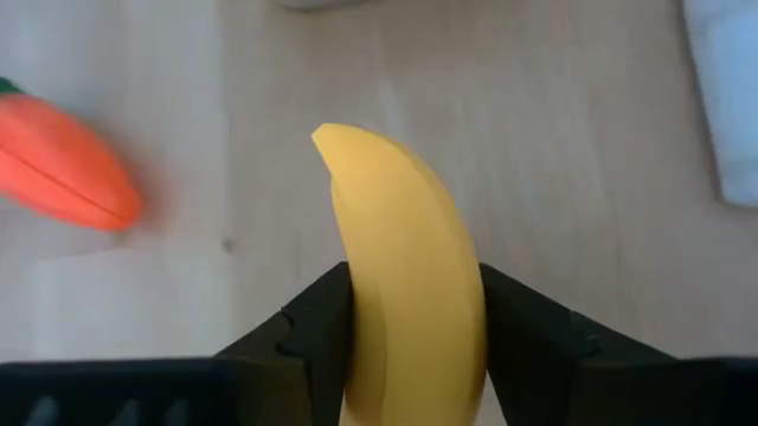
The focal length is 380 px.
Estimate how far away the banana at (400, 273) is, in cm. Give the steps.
Physical size ≈ 2.7 cm
Edge pixels: (352, 279), (478, 266)
Apparent size = √((478 - 352)² + (279 - 266)²) = 127 px
Depth = focal length × physical size / apparent size = 380 × 2.7 / 127 = 8.1 cm
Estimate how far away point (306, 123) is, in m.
0.155
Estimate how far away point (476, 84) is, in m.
0.145
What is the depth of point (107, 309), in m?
0.160
